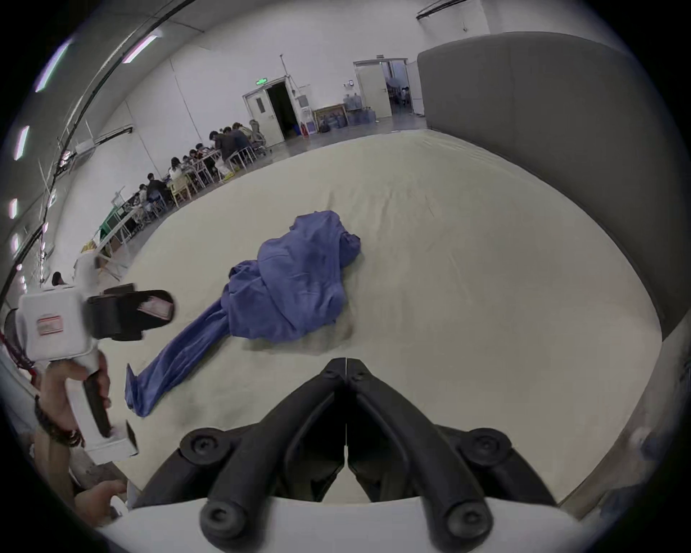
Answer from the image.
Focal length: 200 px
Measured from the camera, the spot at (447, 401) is 0.167 meters away.
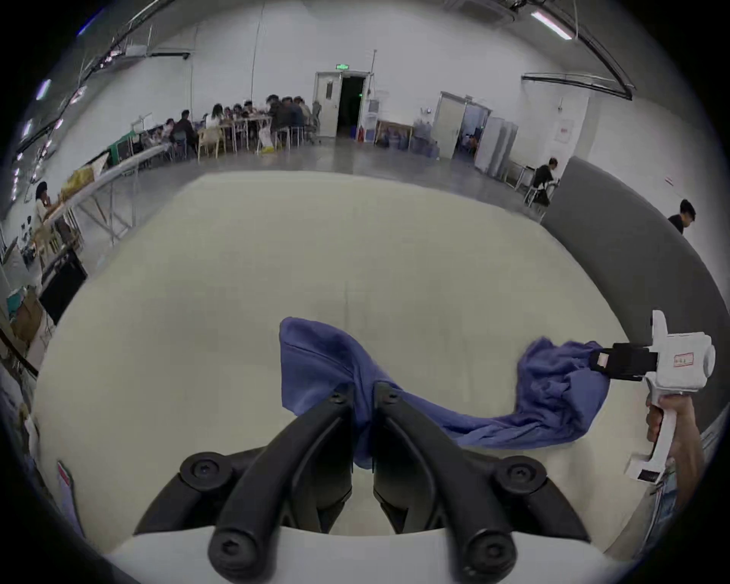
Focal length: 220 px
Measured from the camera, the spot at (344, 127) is 5.443 meters away.
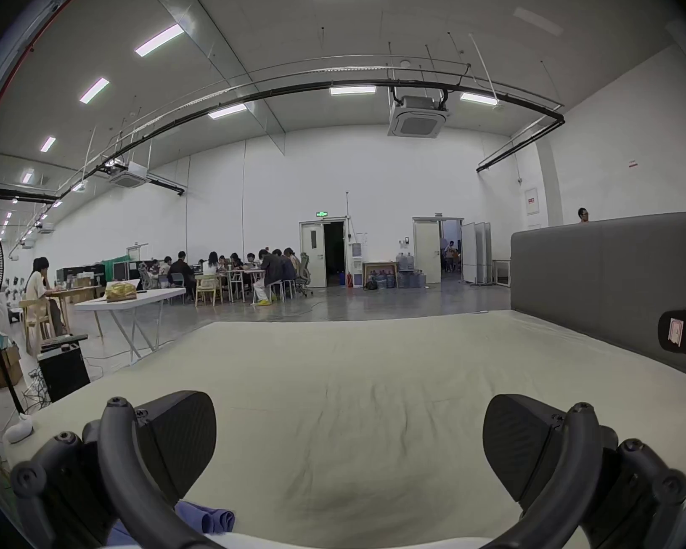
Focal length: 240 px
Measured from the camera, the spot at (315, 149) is 7.216 meters away.
